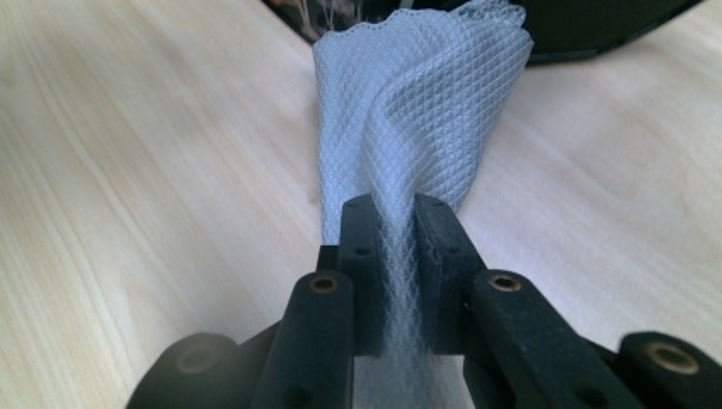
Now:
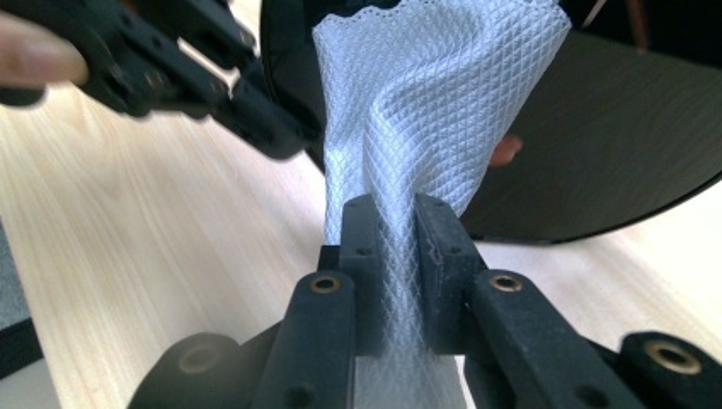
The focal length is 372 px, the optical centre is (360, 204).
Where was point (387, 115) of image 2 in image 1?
moved
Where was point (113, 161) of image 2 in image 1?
[6, 41]
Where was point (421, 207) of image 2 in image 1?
moved
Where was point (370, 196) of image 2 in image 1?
moved
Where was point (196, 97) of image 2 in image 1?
moved
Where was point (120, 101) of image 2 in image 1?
moved
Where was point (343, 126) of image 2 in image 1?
moved
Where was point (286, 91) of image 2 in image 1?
moved
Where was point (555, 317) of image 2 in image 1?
on the gripper
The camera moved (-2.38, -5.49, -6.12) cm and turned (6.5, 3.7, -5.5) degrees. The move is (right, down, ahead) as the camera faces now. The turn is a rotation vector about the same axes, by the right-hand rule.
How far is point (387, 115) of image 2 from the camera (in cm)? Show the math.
In image 1: it moved, so can't triangulate
Estimated depth ≈ 9.8 cm
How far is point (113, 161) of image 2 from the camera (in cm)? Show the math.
In image 1: (6, 41)
Lens distortion: small
With the camera's turn undone = (6, 41) rotated by (-6.5, -3.7, 5.5) degrees = (-8, 46)
Parallax in x = -8 - 113 = -121 px
Pixels from centre = -8 - 360 = -368 px
Depth = (focal length · move right - pixels from centre · move ahead) / parallax = (372 · (-2.38) - (-368) · (-6.12)) / (-121) = (-885.36 - 2252.16) / (-121) = -3137.52 / (-121) = 25.9 cm
